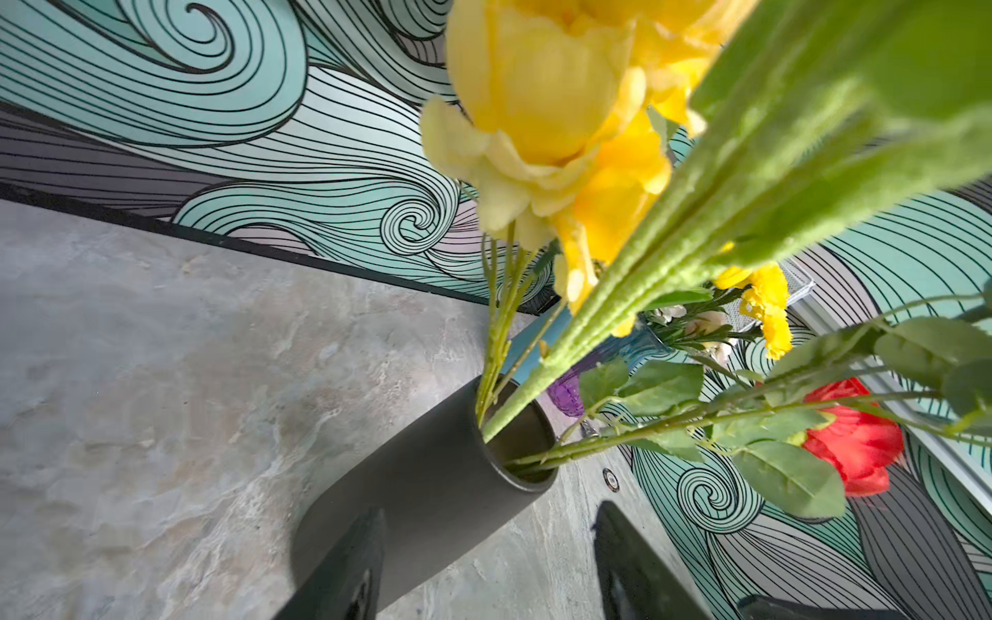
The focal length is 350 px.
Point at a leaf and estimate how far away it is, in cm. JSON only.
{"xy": [797, 481], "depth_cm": 18.9}
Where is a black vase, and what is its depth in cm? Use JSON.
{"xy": [442, 487], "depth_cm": 19.1}
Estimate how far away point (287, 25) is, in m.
0.314
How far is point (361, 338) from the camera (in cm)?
44.6
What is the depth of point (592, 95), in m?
0.073
